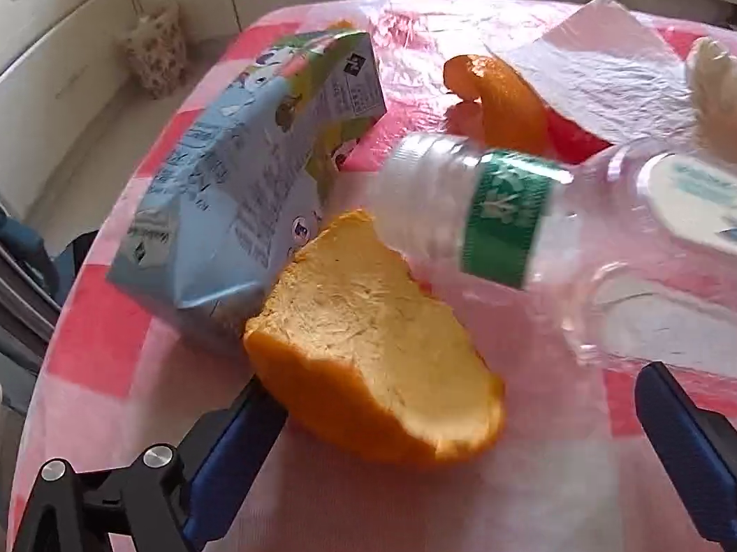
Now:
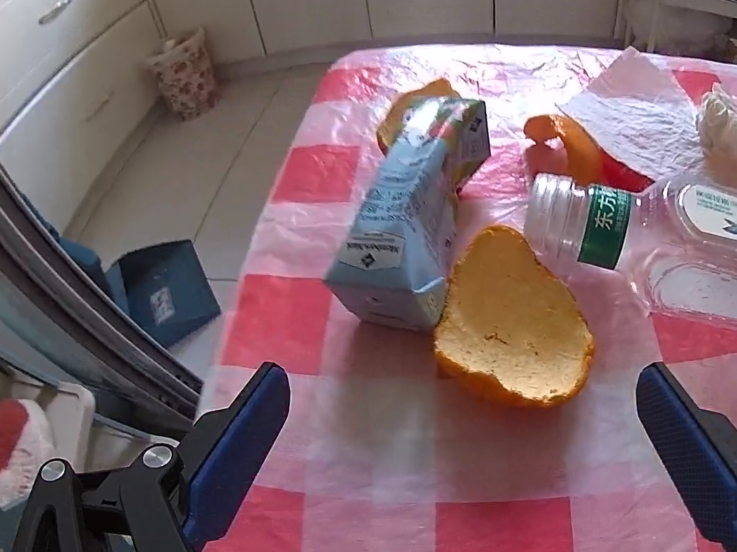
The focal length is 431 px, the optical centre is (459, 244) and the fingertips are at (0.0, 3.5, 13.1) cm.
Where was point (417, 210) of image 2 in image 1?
[219, 178]
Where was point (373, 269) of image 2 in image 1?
[143, 266]
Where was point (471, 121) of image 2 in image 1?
[345, 59]
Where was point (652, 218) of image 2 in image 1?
[590, 207]
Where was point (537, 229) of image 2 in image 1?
[395, 215]
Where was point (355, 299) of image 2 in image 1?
[150, 303]
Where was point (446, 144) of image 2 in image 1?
[286, 84]
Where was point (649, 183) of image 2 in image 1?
[602, 150]
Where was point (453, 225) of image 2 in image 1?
[317, 205]
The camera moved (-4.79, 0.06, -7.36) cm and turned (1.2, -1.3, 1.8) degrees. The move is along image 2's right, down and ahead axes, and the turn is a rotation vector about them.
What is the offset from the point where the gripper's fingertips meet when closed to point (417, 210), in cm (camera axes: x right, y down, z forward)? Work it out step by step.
Same point in image 1: (219, 178)
Lens distortion: too large to triangulate
Estimated depth ~ 18.4 cm
Right of the camera = (x - centre x) * depth / focal length = (417 - 459) * 18.4 / 431 = -1.8 cm
Down from the camera = (y - centre y) * depth / focal length = (210 - 244) * 18.4 / 431 = -1.5 cm
Offset = (right, down, depth) - fingertips = (-1.8, -1.5, 18.4) - (0.0, 3.5, 13.1) = (-1.8, -5.0, 5.3) cm
Is that point where the fingertips would close? no
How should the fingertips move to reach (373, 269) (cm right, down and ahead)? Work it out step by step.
Same point in image 1: (143, 266)
Lens distortion: too large to triangulate
Estimated depth ~ 16.8 cm
Right of the camera = (x - centre x) * depth / focal length = (373 - 459) * 16.8 / 431 = -3.4 cm
Down from the camera = (y - centre y) * depth / focal length = (269 - 244) * 16.8 / 431 = 1.0 cm
Offset = (right, down, depth) - fingertips = (-3.4, 1.0, 16.8) - (0.0, 3.5, 13.1) = (-3.4, -2.5, 3.7) cm
Is that point where the fingertips would close? no
